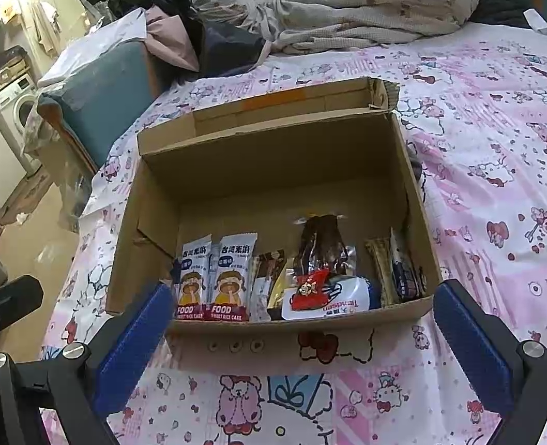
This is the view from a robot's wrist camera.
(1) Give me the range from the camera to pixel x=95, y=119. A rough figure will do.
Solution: around 60 centimeters
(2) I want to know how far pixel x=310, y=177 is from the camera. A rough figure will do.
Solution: around 37 centimeters
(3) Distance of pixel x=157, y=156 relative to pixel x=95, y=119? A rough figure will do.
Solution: around 40 centimeters
